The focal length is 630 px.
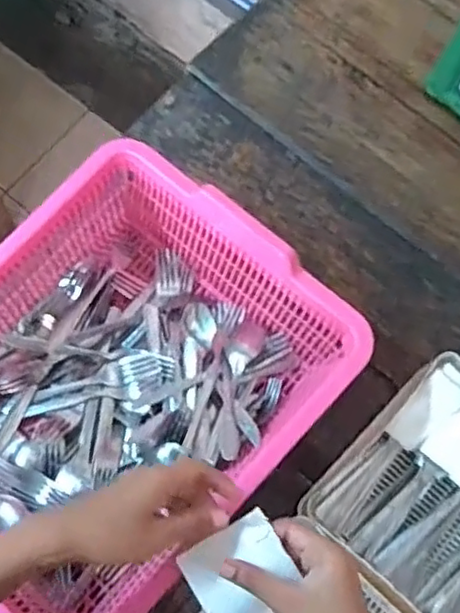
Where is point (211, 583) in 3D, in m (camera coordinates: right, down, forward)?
(-0.013, 0.199, 0.435)

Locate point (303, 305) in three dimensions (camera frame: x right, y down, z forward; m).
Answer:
(0.064, 0.003, 0.597)

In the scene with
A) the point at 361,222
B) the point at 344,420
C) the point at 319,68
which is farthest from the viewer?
the point at 319,68

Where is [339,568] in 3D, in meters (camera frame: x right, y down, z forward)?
(0.072, 0.175, 0.415)

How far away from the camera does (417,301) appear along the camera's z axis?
711 millimetres

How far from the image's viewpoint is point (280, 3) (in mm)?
840

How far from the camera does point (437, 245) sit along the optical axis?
73.8 cm

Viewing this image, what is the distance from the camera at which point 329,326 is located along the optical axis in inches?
23.17

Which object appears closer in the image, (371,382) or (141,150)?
(141,150)

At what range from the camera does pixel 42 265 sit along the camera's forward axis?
1.978ft

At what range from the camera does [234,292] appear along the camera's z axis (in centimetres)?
65.3

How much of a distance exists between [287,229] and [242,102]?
0.166m

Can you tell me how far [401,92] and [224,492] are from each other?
54.6 cm

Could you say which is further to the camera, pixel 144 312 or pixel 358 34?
pixel 358 34

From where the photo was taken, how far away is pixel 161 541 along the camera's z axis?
39.5 centimetres

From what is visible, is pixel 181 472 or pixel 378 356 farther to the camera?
pixel 378 356

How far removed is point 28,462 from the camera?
0.569 meters

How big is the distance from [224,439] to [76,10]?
4.776 ft

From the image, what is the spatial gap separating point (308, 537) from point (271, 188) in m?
0.420

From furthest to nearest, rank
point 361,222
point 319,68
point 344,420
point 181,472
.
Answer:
1. point 319,68
2. point 361,222
3. point 344,420
4. point 181,472

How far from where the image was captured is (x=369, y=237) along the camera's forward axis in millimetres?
723

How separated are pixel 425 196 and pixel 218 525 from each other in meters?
0.473

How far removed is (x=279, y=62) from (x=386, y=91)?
0.420 feet
